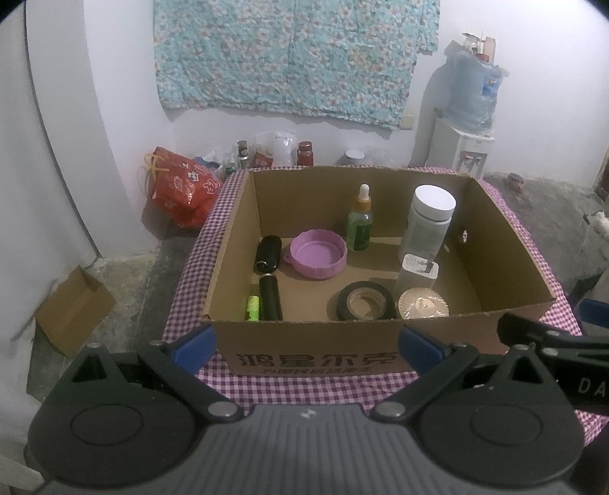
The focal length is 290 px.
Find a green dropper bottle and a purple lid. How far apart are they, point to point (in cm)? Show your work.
Green dropper bottle: at (360, 225), depth ~ 41.0 cm
Purple lid: at (318, 253), depth ~ 42.5 cm
Offset in the image plane ~ 7.3 cm
Depth offset = 42.5 - 41.0 = 1.5 cm
Straight-line distance = sqrt(offset in the image plane**2 + depth offset**2) = sqrt(7.3**2 + 1.5**2) = 7.5 cm
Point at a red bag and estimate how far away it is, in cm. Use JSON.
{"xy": [183, 187], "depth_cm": 94.7}
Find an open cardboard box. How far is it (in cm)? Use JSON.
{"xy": [305, 343], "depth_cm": 23.9}
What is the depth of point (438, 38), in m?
1.01
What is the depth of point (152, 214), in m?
1.08
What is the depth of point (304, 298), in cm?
39.3
